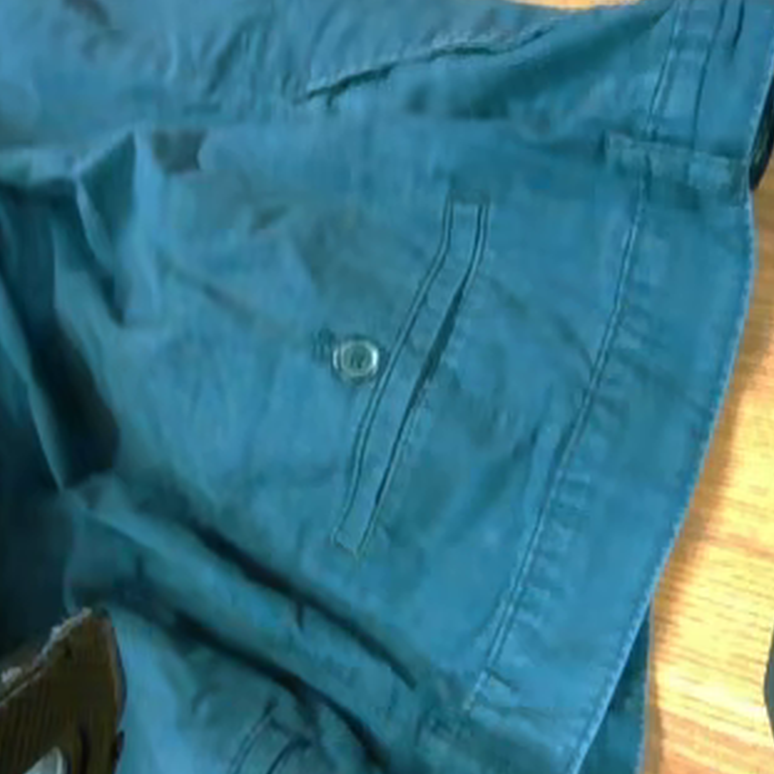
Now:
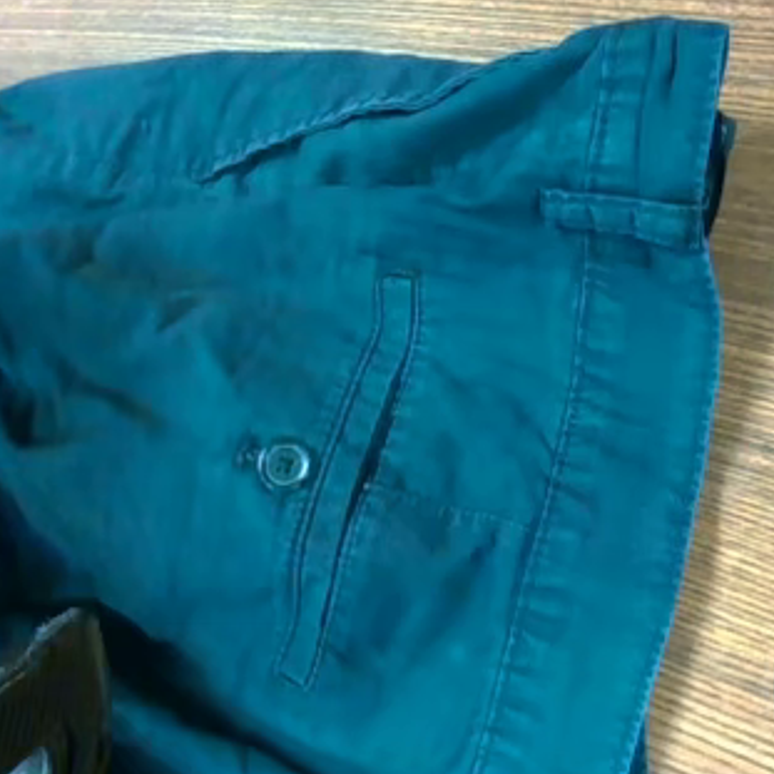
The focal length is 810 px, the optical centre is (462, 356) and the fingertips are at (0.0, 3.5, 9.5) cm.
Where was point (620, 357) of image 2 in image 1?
[661, 290]
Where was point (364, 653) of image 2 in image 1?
[410, 529]
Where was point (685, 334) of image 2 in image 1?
[721, 274]
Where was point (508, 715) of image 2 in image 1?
[532, 590]
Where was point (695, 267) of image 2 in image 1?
[737, 215]
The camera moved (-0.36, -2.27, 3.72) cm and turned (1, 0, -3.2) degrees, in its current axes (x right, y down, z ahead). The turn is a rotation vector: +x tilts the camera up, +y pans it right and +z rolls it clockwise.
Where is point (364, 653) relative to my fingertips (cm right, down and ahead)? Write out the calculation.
In image 1: (410, 529)
Lens distortion: small
Without the rotation = (410, 529) rotated by (-1, 0, 3.2) degrees = (400, 541)
Parallax in y = 541 - 653 = -112 px
Pixels from centre = 541 - 356 = 185 px
Depth = (focal length * move down - pixels from centre * move ahead) / parallax = (810 * (-2.27) - 185 * 3.72) / (-112) = (-1838.7 - 688.2) / (-112) = -2526.9 / (-112) = 22.6 cm
Right of the camera = (x - centre x) * depth / focal length = (364 - 462) * 22.6 / 810 = -2.7 cm
Down from the camera = (y - centre y) * depth / focal length = (653 - 356) * 22.6 / 810 = 8.3 cm
Offset = (right, down, depth) - fingertips = (-2.7, 8.3, 22.6) - (0.0, 3.5, 9.5) = (-2.7, 4.8, 13.1) cm
If I closed now, would that point be between the fingertips? no
